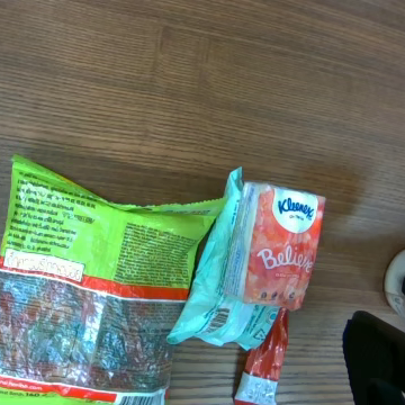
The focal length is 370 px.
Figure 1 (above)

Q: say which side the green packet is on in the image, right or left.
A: Left
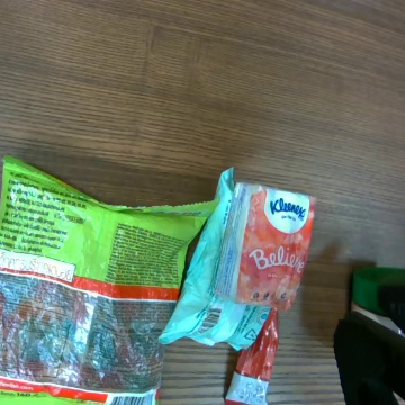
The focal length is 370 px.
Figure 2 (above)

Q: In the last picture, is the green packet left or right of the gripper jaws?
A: Left
